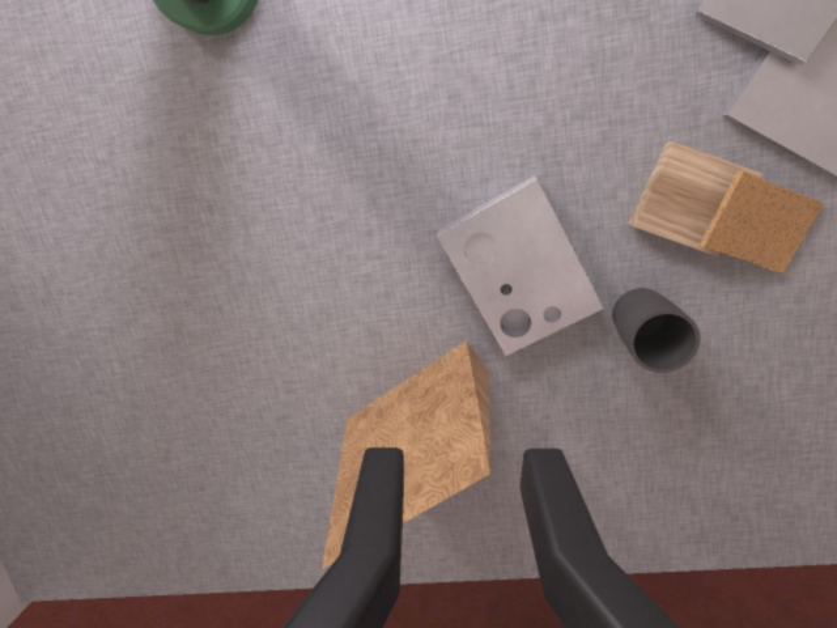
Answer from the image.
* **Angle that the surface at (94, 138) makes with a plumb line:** 90 deg
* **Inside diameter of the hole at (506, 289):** 0.01 metres
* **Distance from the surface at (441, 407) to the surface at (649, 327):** 0.19 metres
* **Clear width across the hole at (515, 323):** 0.03 metres
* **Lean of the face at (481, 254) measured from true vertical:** 90 deg
